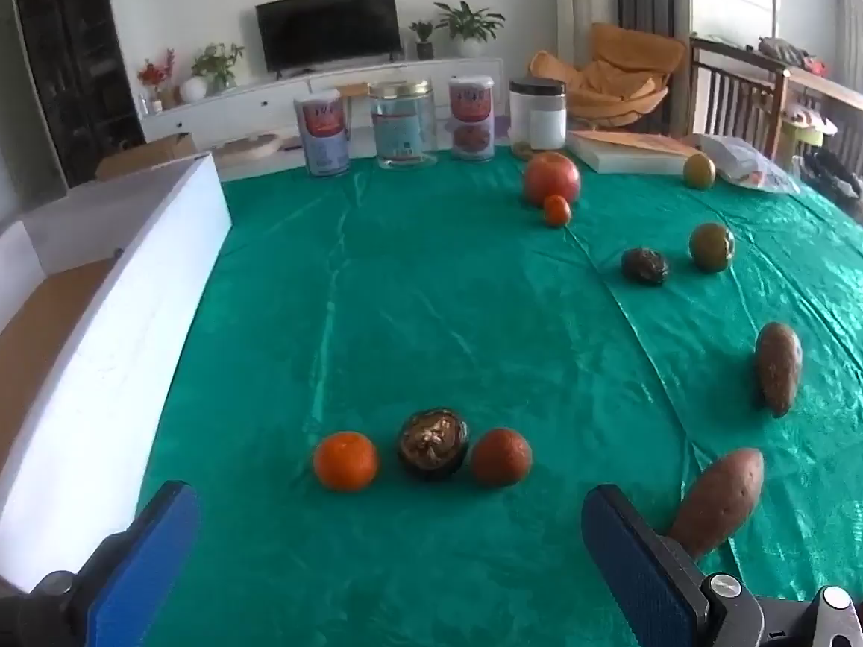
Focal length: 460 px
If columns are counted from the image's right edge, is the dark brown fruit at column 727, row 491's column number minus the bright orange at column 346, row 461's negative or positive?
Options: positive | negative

negative

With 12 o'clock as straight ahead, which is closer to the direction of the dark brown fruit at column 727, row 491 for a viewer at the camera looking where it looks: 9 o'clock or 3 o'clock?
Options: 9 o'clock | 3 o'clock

3 o'clock

